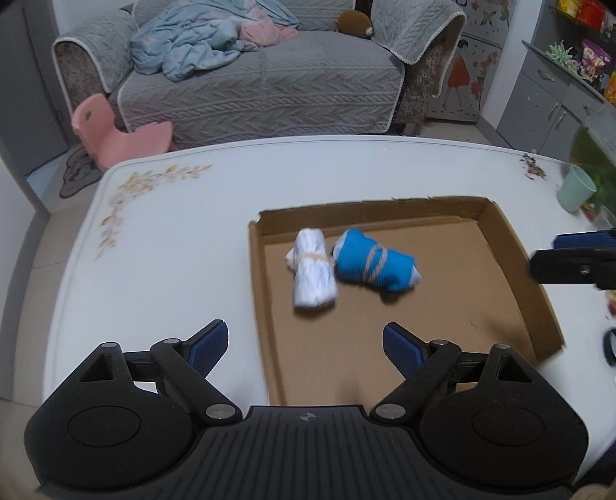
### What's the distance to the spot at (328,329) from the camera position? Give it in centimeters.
27.2 cm

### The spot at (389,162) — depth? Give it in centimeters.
38.5 cm

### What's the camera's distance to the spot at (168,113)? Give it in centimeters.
80.6 cm

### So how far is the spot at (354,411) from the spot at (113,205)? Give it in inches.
16.9 in

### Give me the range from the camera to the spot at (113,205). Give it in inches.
13.5 in

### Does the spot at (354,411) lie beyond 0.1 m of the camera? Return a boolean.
false

